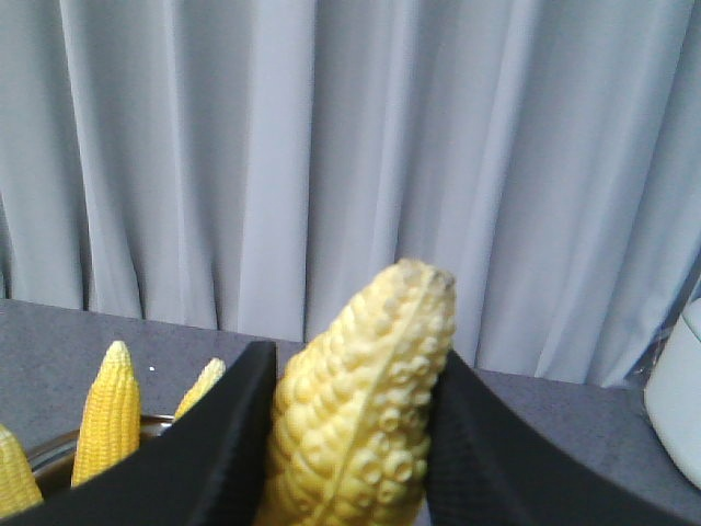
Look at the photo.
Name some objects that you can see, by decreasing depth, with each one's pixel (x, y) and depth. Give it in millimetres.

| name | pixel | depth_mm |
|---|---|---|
| gray curtain | [246, 167] | 714 |
| dark round bowl | [52, 462] | 458 |

